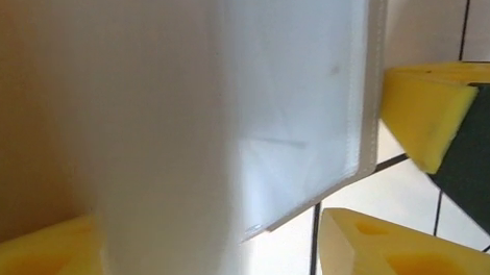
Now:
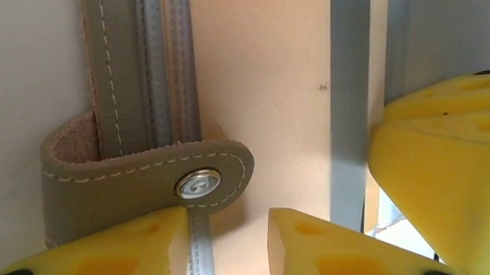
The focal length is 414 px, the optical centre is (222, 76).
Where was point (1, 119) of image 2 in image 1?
out of view
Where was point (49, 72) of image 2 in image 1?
out of view
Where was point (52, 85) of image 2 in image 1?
out of view
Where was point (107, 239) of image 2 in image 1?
on the gripper
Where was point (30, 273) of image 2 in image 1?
on the gripper
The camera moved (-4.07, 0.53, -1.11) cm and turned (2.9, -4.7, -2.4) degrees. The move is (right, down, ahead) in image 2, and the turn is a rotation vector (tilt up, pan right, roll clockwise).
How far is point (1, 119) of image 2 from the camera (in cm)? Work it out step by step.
Match in image 1: out of view, so can't triangulate
Depth ≈ 7.6 cm
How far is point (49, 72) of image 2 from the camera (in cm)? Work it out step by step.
Match in image 1: out of view, so can't triangulate
Depth ≈ 7.9 cm
